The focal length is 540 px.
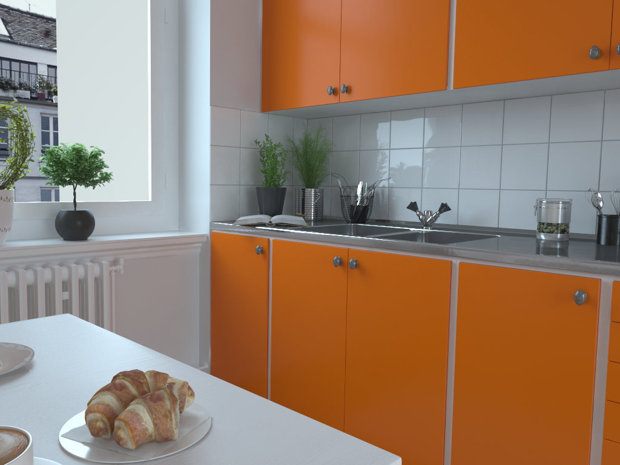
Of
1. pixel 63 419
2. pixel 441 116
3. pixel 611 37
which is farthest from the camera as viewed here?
pixel 441 116

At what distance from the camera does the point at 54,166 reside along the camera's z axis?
2.16m

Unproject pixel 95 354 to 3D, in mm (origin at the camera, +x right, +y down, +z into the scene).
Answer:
(-322, 208, 873)

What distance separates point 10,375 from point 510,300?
1307 mm

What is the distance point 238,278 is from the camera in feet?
8.00

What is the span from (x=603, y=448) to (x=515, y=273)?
19.7 inches

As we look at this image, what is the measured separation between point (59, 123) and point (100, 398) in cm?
198

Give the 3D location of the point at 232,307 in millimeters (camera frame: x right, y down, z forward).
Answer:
(-285, 376, 2482)

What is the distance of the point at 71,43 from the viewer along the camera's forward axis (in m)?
2.30

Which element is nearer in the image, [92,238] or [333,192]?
[92,238]

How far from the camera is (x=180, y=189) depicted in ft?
8.99

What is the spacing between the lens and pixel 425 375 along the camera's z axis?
1.78 meters

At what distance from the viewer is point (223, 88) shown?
258 cm

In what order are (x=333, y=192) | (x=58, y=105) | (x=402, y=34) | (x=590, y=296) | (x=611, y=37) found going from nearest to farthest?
(x=590, y=296) < (x=611, y=37) < (x=402, y=34) < (x=58, y=105) < (x=333, y=192)

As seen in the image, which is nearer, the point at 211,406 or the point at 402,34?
the point at 211,406

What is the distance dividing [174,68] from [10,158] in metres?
0.95

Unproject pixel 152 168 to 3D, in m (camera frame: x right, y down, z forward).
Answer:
(-0.69, -0.28, 2.61)

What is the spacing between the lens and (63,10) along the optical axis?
7.45ft

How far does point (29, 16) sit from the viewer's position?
2.18 meters

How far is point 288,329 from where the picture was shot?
7.31 feet

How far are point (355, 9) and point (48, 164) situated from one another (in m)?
1.43

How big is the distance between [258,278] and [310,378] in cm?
48

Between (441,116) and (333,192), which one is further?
(333,192)
